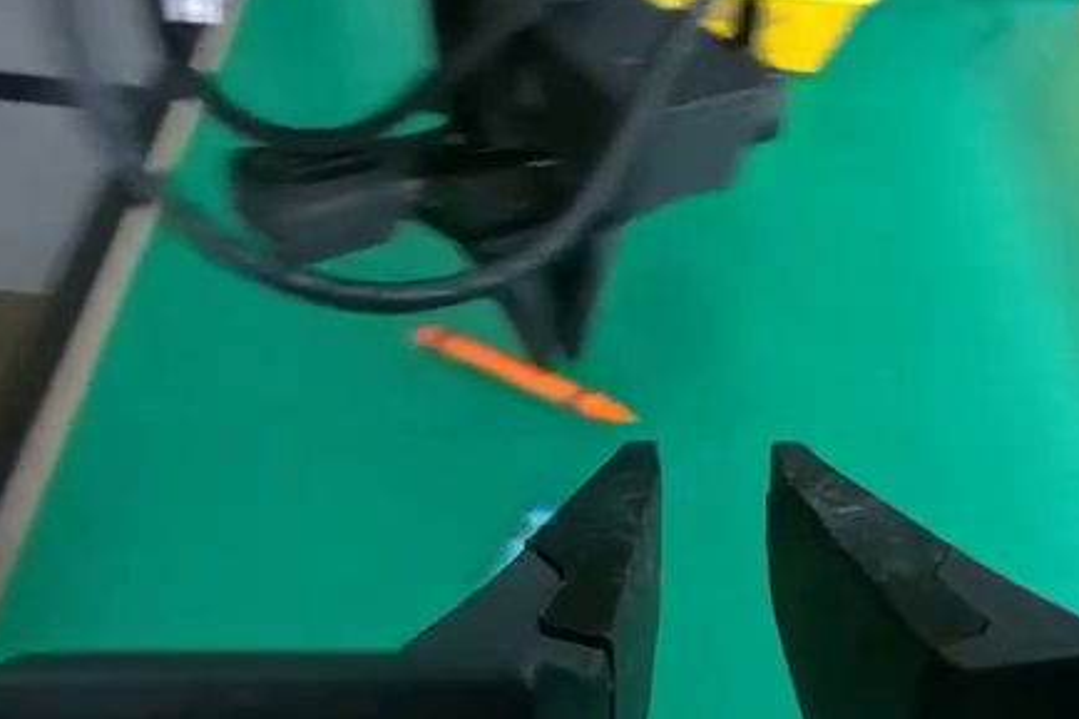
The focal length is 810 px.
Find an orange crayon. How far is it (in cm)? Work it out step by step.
Position in the image: (461, 347)
Edge pixels: (419, 331), (632, 422)
Span in the image = sqrt((632 - 419)^2 + (422 - 331)^2) = 232 px
Actual span ≈ 9.2 cm
Depth = focal length * actual span / span in the image = 810 * 9.2 / 232 = 32.1 cm
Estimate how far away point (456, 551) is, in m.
0.283
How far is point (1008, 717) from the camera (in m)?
0.052
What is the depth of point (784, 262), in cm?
36.8
